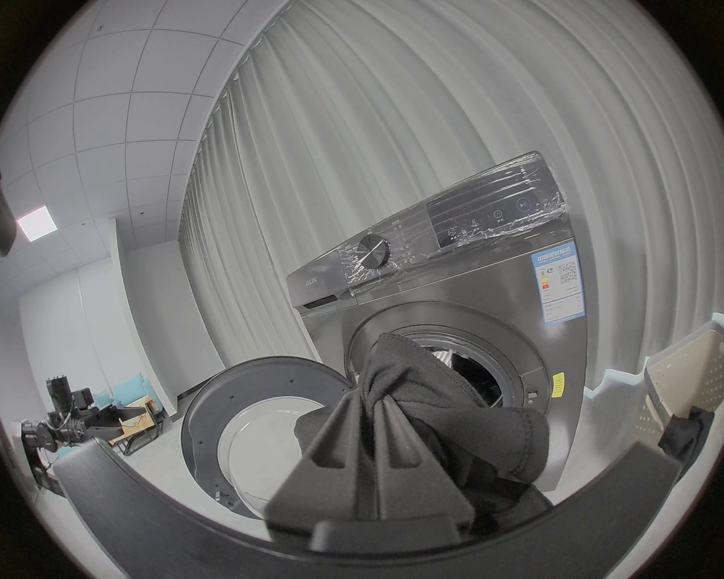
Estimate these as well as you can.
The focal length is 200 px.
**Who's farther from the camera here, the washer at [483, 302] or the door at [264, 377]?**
the door

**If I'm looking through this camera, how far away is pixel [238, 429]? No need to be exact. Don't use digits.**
twelve inches

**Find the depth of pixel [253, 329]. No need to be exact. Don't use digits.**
sixty-six inches

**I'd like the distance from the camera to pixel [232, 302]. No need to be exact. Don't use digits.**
seventy-two inches

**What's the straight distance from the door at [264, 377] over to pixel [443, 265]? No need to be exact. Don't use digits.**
sixteen inches

